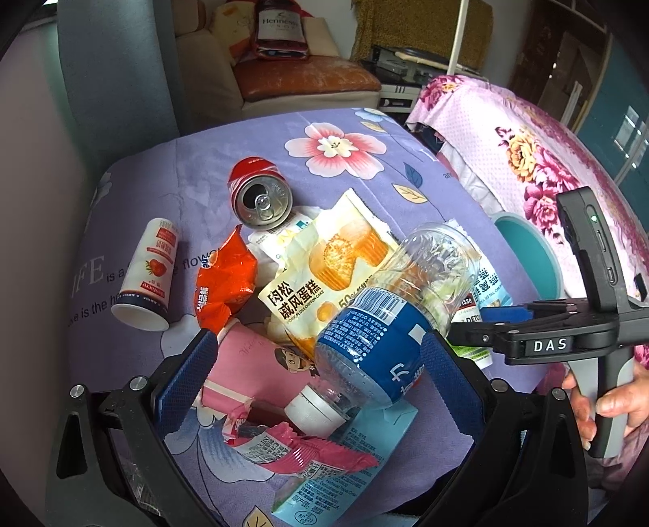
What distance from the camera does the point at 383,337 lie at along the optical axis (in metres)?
0.12

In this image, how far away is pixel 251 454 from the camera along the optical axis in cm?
9.2

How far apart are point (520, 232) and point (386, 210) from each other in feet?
1.29

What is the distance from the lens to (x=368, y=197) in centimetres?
31.8

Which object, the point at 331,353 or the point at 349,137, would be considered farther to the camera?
the point at 349,137

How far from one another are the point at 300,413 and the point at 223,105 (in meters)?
1.00

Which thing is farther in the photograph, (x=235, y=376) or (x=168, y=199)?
(x=168, y=199)

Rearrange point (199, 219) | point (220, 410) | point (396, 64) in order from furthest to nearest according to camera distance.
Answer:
1. point (396, 64)
2. point (199, 219)
3. point (220, 410)

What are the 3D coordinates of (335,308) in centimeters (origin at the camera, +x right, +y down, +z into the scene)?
(0.8, 3.4, 18.9)

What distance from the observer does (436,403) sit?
190mm

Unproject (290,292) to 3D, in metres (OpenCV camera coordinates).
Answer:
(-0.024, 0.021, 0.180)

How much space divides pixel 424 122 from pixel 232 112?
70.5 centimetres

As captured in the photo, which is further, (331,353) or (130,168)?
(130,168)

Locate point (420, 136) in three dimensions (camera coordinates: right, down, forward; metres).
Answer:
(0.369, -0.484, 0.817)

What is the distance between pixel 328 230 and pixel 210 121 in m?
0.89

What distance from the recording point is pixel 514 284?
268 mm

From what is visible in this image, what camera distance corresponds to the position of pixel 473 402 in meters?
0.06

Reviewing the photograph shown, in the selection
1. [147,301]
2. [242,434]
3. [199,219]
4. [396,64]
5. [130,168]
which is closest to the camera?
[242,434]

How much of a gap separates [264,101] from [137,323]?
3.065 ft

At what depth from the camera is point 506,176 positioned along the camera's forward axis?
0.51 meters

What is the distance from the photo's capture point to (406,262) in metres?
0.15

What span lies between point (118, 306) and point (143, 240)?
0.08 metres

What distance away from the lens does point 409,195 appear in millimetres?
327
